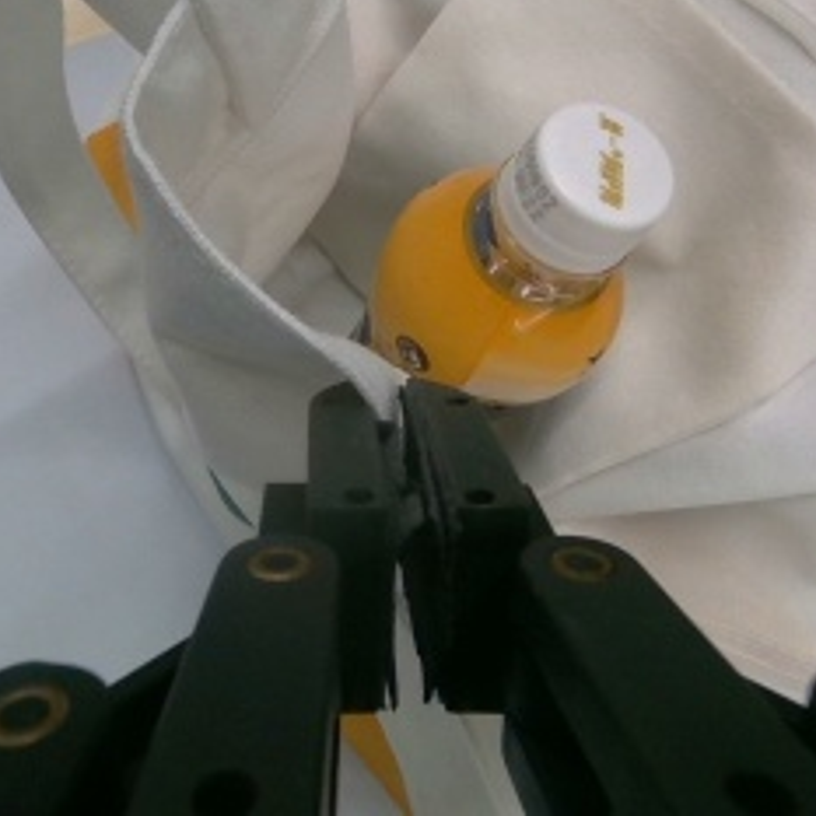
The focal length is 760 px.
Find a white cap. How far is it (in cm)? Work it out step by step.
Pixel: (586, 183)
Opposite edges: (525, 248), (646, 127)
Size in the image = sqrt((646 - 525)**2 + (248 - 127)**2) = 171 px
Actual size ~ 3.3 cm
Depth = focal length * actual size / size in the image = 760 * 3.3 / 171 = 14.7 cm
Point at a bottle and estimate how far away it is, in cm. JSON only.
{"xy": [499, 295], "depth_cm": 16.5}
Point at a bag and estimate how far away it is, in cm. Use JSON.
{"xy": [803, 439], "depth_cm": 21.3}
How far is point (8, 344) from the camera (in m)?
0.28
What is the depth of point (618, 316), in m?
0.18
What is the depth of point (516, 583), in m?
0.07
